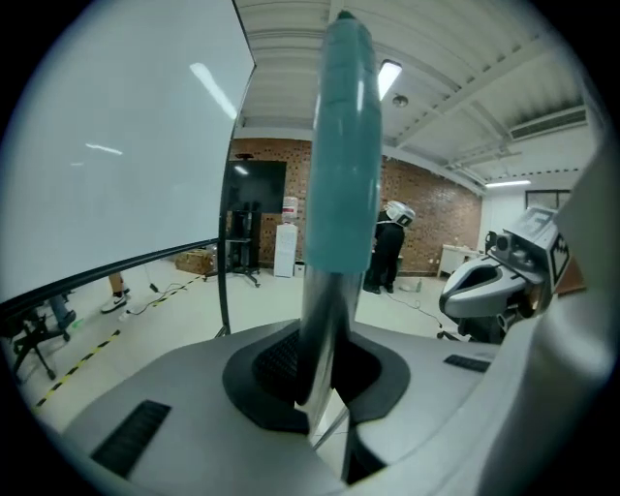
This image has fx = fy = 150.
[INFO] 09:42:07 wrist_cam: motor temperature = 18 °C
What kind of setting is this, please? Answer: An indoor workshop or lab-like room
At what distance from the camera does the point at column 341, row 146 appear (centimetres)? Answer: 5.5 cm
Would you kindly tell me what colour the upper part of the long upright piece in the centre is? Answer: It is teal.
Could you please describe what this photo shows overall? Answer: This is a wide fisheye view of a room with a brick back wall, a pale floor and a white ceiling with strip lights. A long upright piece with a metal lower part stands in the foreground, with a large white board on the left and white-and-black robotic-looking equipment on the right. A dark screen on a stand, a white water dispenser and a figure in dark clothing with a white, bulky head covering are in the background.
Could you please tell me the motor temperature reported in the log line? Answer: The reported motor temperature is 18 °C.
